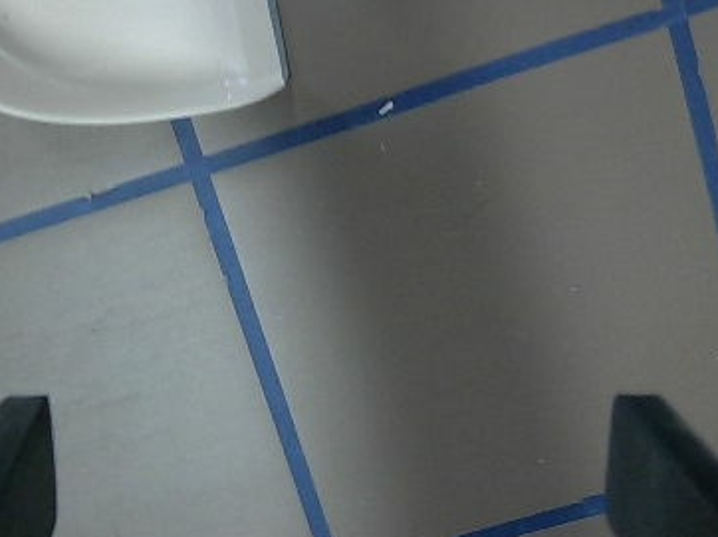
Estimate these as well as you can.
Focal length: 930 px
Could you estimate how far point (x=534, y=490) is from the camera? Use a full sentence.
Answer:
From the lens, point (x=534, y=490) is about 50.1 centimeters away.
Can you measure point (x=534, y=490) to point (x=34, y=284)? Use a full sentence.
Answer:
The straight-line distance between point (x=534, y=490) and point (x=34, y=284) is 27.6 centimeters.
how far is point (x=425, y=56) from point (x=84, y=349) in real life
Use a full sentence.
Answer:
The real-world distance between point (x=84, y=349) and point (x=425, y=56) is approximately 22.5 centimeters.
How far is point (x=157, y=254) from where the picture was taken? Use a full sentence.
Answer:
The distance between the lens and point (x=157, y=254) is 45.6 centimeters.
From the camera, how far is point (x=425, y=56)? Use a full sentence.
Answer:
The scene depth at point (x=425, y=56) is 43.7 centimeters.
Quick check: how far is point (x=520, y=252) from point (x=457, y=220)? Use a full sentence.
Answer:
Going straight from point (x=520, y=252) to point (x=457, y=220) covers 3.5 centimeters.
